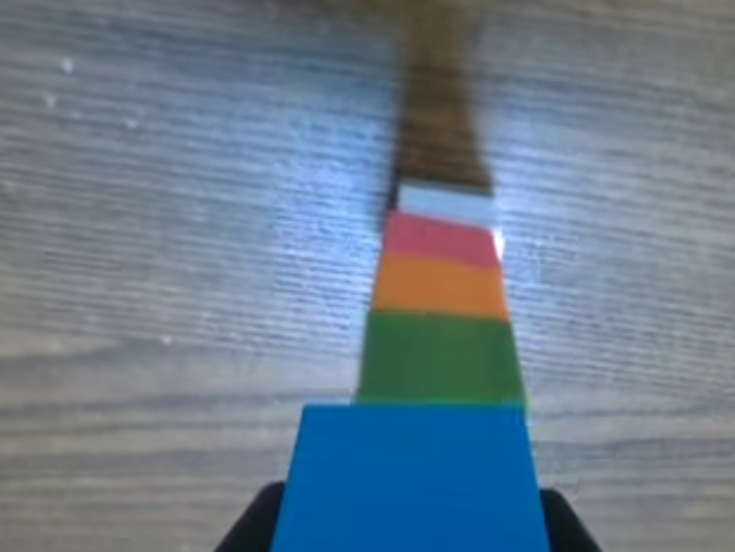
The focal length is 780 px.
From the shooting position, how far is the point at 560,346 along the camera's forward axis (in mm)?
228

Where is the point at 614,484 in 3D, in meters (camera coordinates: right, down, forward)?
(0.082, 0.069, 0.250)

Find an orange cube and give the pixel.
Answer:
(443, 284)

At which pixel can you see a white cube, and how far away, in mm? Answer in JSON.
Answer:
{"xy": [443, 205], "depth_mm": 206}

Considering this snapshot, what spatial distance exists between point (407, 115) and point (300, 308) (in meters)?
0.064

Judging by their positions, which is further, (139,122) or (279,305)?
(279,305)

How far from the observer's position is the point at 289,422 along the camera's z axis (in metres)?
0.245

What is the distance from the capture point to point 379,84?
19.8 centimetres

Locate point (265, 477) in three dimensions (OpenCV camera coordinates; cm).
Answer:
(-3.3, 6.5, 25.5)

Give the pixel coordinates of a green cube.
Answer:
(438, 360)

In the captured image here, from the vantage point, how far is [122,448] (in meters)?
0.252

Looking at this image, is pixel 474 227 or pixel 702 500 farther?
pixel 702 500

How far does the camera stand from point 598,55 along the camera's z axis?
0.192 m

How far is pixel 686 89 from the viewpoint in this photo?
7.64 inches

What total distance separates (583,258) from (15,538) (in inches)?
8.30

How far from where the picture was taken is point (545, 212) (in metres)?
0.211

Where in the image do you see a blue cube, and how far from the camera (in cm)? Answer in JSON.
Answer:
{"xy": [407, 510], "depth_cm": 8.1}

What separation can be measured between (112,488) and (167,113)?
129 mm

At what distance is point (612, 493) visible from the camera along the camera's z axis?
0.824ft

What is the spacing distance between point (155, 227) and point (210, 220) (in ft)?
0.050

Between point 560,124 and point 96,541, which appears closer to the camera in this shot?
point 560,124
